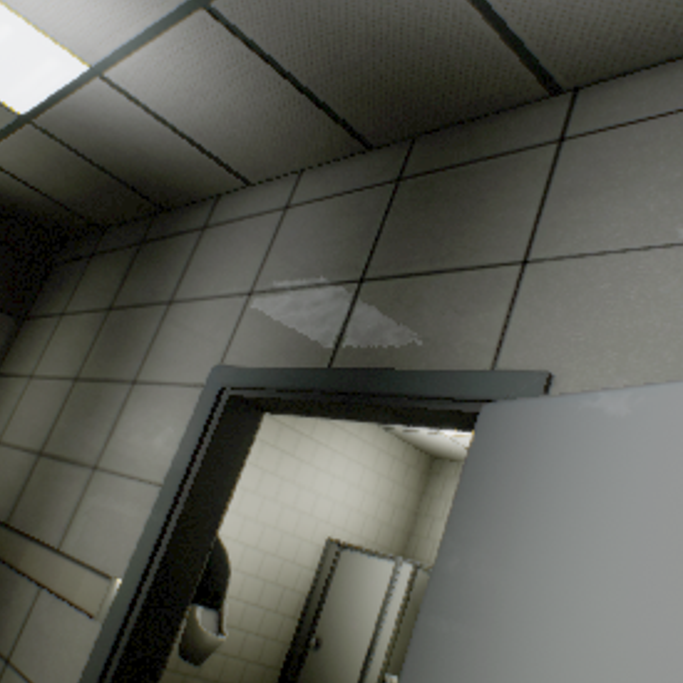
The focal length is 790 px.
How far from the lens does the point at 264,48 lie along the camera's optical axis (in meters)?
3.17

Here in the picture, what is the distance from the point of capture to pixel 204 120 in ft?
12.7

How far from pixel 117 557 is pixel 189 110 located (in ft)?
6.92

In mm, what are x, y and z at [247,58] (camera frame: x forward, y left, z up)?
(3275, 387, 1175)

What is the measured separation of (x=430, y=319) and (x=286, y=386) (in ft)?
2.32

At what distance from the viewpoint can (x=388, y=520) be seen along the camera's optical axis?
29.6ft

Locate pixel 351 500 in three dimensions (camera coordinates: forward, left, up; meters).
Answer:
(8.69, -0.12, -1.72)

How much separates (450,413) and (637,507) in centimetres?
98

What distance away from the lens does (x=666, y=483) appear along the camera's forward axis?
1541 mm

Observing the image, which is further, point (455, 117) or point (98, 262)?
point (98, 262)

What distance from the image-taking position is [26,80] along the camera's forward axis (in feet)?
13.6

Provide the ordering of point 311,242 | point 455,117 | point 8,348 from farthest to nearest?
point 8,348, point 311,242, point 455,117

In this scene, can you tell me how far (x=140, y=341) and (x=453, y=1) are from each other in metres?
2.69

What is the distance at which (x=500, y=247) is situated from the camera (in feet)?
8.83

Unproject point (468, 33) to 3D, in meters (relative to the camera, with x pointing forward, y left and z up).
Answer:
(2.69, -0.44, 1.06)

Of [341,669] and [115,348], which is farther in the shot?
[341,669]

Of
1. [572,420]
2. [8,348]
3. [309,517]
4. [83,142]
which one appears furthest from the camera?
[309,517]

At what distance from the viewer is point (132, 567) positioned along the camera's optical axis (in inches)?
133

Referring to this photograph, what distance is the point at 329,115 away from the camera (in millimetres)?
3465

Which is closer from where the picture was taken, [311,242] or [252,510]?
[311,242]

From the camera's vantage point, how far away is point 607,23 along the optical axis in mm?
2434

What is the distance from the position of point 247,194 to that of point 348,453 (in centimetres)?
478

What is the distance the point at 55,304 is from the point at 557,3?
455 centimetres
